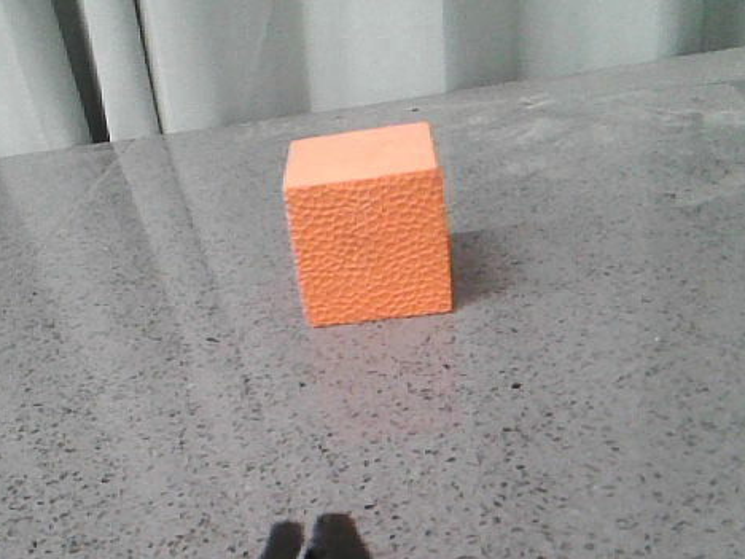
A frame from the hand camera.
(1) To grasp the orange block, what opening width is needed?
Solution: In reality, the orange block is 5.8 centimeters wide.
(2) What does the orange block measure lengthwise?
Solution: The overall length of the orange block works out to 8.2 centimeters.
